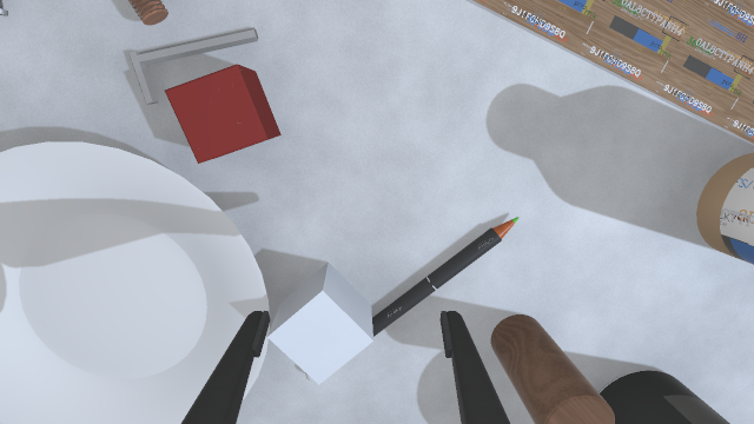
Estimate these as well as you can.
How far are the pincers' tips from the plate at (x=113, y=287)?
(A) 23 cm (B) 34 cm (C) 16 cm (D) 50 cm
C
How much do the fingers need to go left or right to get in line with the block at (x=323, y=324)? A rough figure will do.
2 cm to the left
How much does the wrist need to advance for the fingertips to be even with the hex key?
(A) 6 cm (B) 10 cm
B
If the gripper moves 9 cm in the direction it points, is it still short of the pen, or not?
(A) Yes (B) No
B
